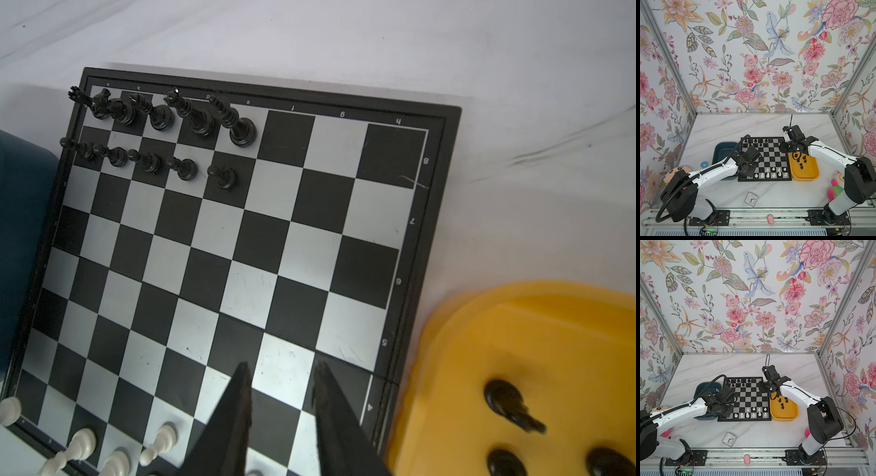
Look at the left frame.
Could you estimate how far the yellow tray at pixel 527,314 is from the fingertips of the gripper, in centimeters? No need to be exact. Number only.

16

